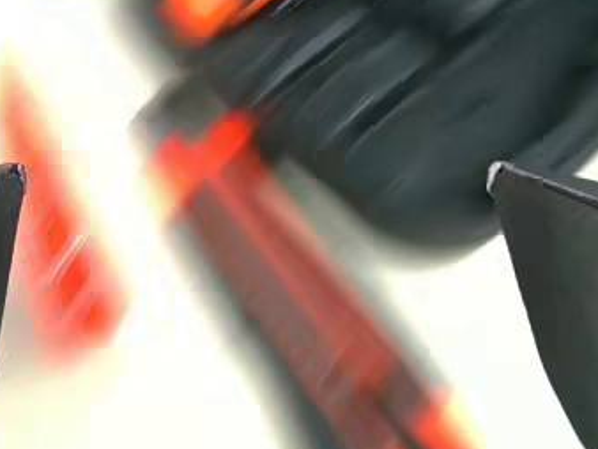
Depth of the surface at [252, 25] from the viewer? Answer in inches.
8.6 in

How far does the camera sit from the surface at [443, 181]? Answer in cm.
21.6 cm

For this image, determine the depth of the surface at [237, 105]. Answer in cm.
19.8 cm

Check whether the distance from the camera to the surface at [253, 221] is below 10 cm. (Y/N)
N

